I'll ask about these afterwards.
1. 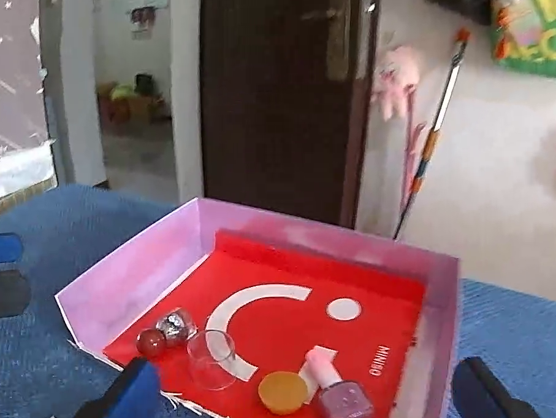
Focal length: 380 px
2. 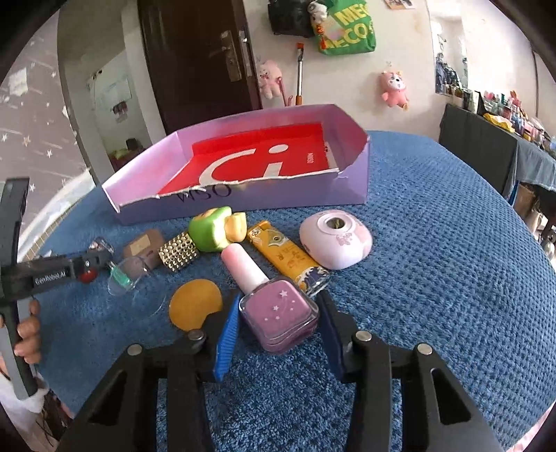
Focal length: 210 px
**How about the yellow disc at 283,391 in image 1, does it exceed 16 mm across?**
yes

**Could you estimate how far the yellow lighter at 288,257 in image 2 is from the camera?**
150 mm from the camera.

